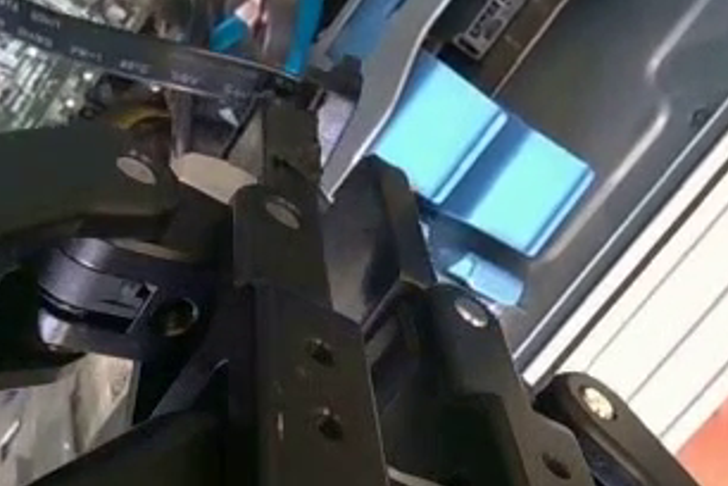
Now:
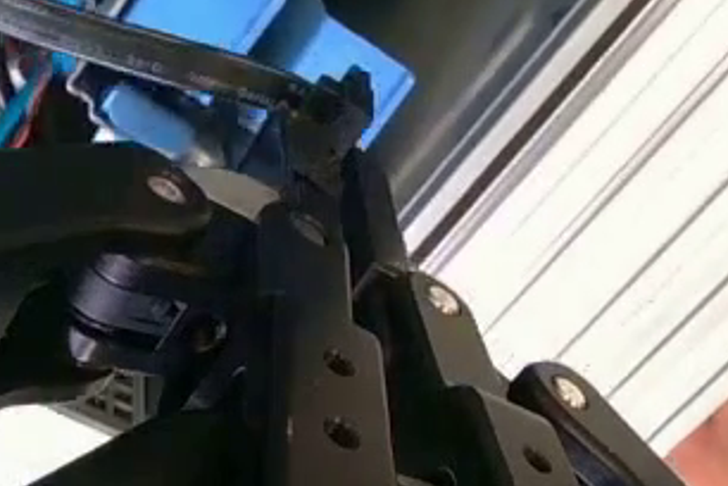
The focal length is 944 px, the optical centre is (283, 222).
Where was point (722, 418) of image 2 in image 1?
hidden
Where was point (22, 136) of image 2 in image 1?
hidden
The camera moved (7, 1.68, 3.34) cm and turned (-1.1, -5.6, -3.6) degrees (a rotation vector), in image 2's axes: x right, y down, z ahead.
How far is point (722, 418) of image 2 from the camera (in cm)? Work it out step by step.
Match in image 1: hidden, so can't triangulate
Estimated depth ≈ 65.8 cm
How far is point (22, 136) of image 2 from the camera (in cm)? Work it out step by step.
Match in image 1: hidden, so can't triangulate
Estimated depth ≈ 21.8 cm
